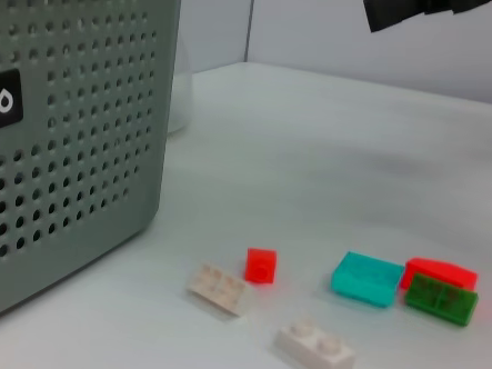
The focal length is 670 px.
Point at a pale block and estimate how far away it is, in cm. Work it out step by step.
Position in the image: (227, 291)
Endpoints: (196, 275), (250, 304)
Span in pixels = √((250 - 196)² + (304 - 275)²) = 61 px
Physical span ≈ 3.2 cm
Distance = focal length × physical span / span in pixels = 670 × 3.2 / 61 = 35.1 cm
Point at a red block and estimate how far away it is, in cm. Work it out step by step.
Position in the image: (261, 260)
Endpoints: (259, 282), (262, 250)
Span in pixels = √((262 - 259)² + (282 - 250)²) = 32 px
Physical span ≈ 1.7 cm
Distance = focal length × physical span / span in pixels = 670 × 1.7 / 32 = 35.6 cm
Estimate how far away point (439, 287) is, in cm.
34.3
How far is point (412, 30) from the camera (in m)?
0.839
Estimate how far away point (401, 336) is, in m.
0.325
